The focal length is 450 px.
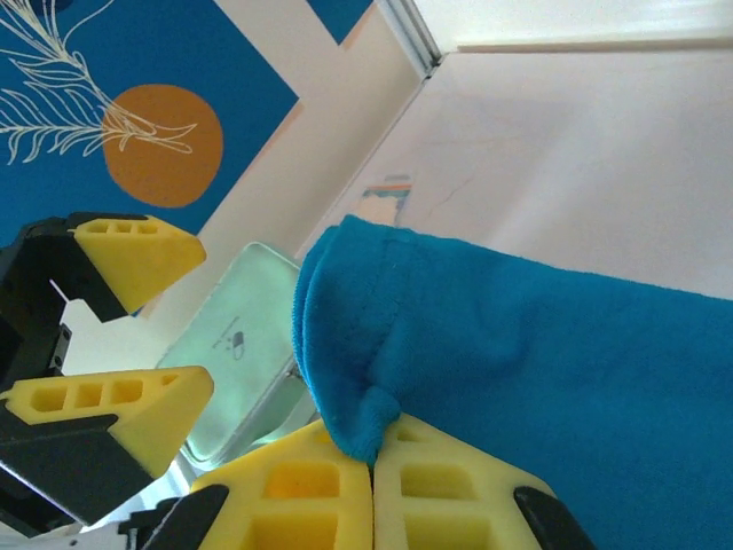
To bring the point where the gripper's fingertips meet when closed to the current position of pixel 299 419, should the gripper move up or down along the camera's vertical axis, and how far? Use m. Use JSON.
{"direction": "down", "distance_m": 0.137}

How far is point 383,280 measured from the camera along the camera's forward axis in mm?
98

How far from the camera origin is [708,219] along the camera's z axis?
1.340 ft

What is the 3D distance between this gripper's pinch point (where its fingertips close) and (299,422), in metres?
0.464

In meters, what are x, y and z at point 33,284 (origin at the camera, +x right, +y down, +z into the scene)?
(-0.161, 0.005, 0.216)

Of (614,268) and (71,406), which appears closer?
(71,406)

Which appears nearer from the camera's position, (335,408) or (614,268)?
(335,408)

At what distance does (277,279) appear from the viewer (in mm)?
575

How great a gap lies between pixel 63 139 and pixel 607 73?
0.662 m

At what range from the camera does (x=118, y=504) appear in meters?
0.167

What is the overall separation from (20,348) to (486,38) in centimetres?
73.3

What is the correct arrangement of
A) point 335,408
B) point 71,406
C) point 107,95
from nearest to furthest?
point 335,408, point 71,406, point 107,95

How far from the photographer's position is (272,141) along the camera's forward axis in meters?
0.694

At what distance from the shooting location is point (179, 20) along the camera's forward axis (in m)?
0.559

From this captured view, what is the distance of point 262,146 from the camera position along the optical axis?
2.251 feet

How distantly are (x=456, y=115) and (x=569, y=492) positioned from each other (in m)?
0.643

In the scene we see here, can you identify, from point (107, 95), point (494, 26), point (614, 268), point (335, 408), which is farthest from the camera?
point (494, 26)

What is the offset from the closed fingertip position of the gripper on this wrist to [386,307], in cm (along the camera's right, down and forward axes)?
(0.3, -2.7, 0.3)

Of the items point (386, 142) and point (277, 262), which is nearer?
point (277, 262)

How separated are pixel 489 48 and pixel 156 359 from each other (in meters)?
0.714

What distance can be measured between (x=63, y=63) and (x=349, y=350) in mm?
587

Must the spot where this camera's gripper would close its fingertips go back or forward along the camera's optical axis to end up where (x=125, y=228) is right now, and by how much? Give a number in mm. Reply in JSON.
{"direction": "forward", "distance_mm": 151}

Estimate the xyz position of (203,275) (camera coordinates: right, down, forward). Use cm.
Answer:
(-24.9, 0.1, 69.6)

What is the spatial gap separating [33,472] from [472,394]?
0.473 ft

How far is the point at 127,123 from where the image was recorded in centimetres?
56.0

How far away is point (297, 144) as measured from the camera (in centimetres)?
72.2

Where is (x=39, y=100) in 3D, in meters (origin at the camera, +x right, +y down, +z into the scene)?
(-0.363, -0.195, 0.498)
